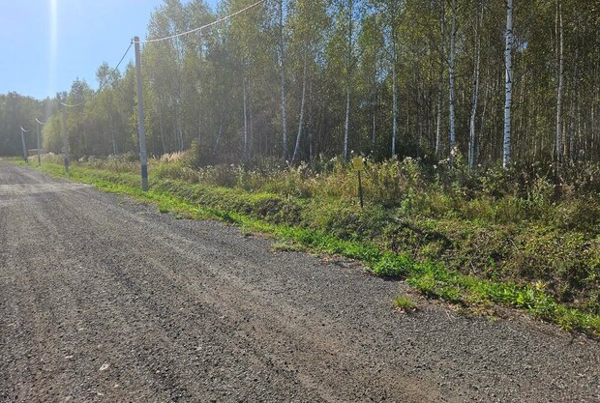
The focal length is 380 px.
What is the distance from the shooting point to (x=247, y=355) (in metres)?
3.12

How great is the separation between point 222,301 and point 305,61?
18.7 m

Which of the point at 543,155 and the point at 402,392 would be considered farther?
the point at 543,155

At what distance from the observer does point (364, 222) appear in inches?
297

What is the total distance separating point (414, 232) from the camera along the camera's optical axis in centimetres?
669

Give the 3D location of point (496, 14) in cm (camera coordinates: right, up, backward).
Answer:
(925, 877, -1769)

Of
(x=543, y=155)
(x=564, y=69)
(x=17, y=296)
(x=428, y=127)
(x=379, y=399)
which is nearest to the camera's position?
(x=379, y=399)

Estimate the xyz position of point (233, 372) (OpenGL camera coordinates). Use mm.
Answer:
(-506, -1305, -2867)

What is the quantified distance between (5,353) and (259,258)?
11.2 ft

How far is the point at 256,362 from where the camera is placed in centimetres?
300

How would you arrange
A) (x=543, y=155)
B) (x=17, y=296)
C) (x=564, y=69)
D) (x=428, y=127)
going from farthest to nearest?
(x=428, y=127) > (x=564, y=69) > (x=543, y=155) > (x=17, y=296)

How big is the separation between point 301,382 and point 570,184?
6994 millimetres

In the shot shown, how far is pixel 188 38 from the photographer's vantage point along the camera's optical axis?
28243 mm

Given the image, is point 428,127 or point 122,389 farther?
point 428,127

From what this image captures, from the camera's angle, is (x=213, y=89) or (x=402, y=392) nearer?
(x=402, y=392)

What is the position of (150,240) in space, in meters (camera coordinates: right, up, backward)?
(-2.85, -0.74, -7.16)

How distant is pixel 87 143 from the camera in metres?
50.9

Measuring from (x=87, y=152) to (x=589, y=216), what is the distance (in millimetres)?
56552

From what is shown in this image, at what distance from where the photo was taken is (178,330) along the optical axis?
11.7ft

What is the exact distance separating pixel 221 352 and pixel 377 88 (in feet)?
84.0

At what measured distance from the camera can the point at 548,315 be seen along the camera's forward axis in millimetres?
3931

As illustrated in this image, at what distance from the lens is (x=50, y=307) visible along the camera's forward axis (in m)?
4.08

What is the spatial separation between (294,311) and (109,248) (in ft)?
13.5
